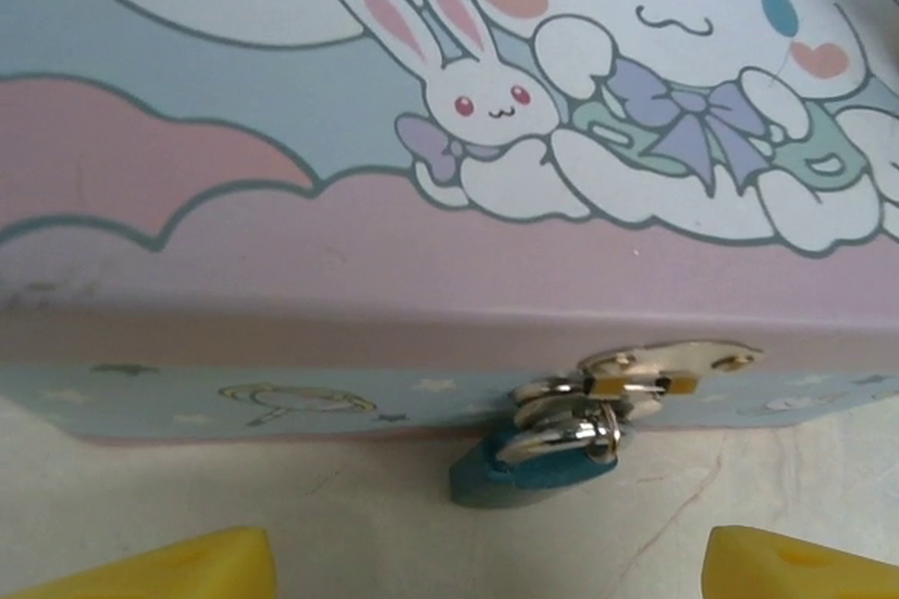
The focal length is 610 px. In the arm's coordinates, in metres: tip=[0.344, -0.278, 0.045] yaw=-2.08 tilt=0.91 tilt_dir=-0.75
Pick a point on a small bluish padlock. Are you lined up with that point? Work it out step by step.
Small bluish padlock: pixel (531, 471)
Spot straight below the gripper: (449, 568)
Gap right in the image ≈ 0.005 m
Gap up in the image ≈ 0.013 m
Image right, in the arm's axes = (cos(yaw), sin(yaw)) = (cos(-2.08), sin(-2.08)) = (-0.487, -0.873)
Image up, in the arm's axes = (-sin(yaw), cos(yaw)) = (0.873, -0.487)
Move = gap right × image right + gap up × image up = 0.005 × (-0.487, -0.873) + 0.013 × (0.873, -0.487) = (0.009, -0.011) m
Target = tip + move = (0.344, -0.278) + (0.009, -0.011) = (0.353, -0.289) m
Length of the move = √(0.009² + (-0.011)²) = 0.014 m
Lined up (within 0.02 m)? 0.014 < 0.02, so yes
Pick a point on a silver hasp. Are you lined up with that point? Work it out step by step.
Silver hasp: pixel (665, 370)
Spot straight below the gripper: (449, 568)
Gap right in the image ≈ 0.012 m
Gap up in the image ≈ 0.020 m
Image right, in the arm's axes = (cos(yaw), sin(yaw)) = (cos(-2.08), sin(-2.08)) = (-0.487, -0.873)
Image up, in the arm's axes = (-sin(yaw), cos(yaw)) = (0.873, -0.487)
Move = gap right × image right + gap up × image up = 0.012 × (-0.487, -0.873) + 0.020 × (0.873, -0.487) = (0.012, -0.020) m
Target = tip + move = (0.344, -0.278) + (0.012, -0.020) = (0.356, -0.298) m
Length of the move = √(0.012² + (-0.020)²) = 0.023 m
Lined up (within 0.02 m)? 0.023 ≥ 0.02, so no
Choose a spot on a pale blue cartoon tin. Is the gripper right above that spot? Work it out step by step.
Pale blue cartoon tin: pixel (462, 191)
Spot straight below the gripper: (449, 568)
Gap right in the image ≈ -0.018 m, after correcting for the viewing angle (in raw pixels, the point is right of the landing spot)
Gap up in the image ≈ 0.029 m
Image right, in the arm's axes = (cos(yaw), sin(yaw)) = (cos(-2.08), sin(-2.08)) = (-0.487, -0.873)
Image up, in the arm's axes = (-sin(yaw), cos(yaw)) = (0.873, -0.487)
Move = gap right × image right + gap up × image up = -0.018 × (-0.487, -0.873) + 0.029 × (0.873, -0.487) = (0.034, 0.002) m
Target = tip + move = (0.344, -0.278) + (0.034, 0.002) = (0.378, -0.276) m
Length of the move = √(0.034² + 0.002²) = 0.034 m
Lined up (within 0.02 m)? 0.034 ≥ 0.02, so no
